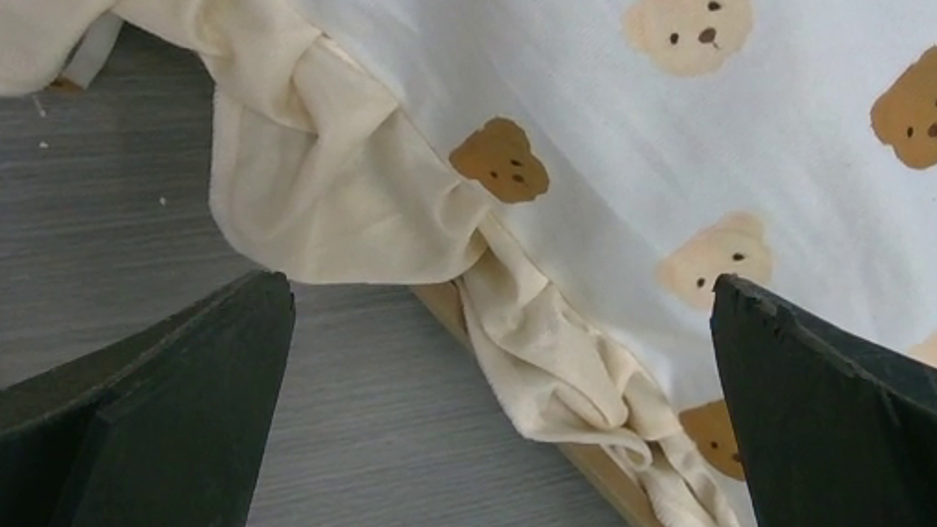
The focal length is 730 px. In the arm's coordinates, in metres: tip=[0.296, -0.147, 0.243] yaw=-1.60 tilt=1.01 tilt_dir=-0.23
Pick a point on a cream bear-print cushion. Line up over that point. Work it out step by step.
Cream bear-print cushion: at (579, 34)
Where the gripper would land: (409, 282)
Offset right in the image ≈ 0.038 m
Offset up in the image ≈ 0.071 m
Image right, in the arm's axes = (cos(yaw), sin(yaw)) = (cos(-1.60), sin(-1.60)) = (-0.029, -1.000)
Image up, in the arm's axes = (-sin(yaw), cos(yaw)) = (1.000, -0.029)
Move = offset right * image right + offset up * image up = 0.038 * (-0.029, -1.000) + 0.071 * (1.000, -0.029) = (0.070, -0.040) m
New position = tip + move = (0.296, -0.147) + (0.070, -0.040) = (0.366, -0.187) m
Distance to move = sqrt(0.070^2 + (-0.040)^2) = 0.081 m
Lined up to begin with (within 0.02 m)? 0.081 >= 0.02, so no
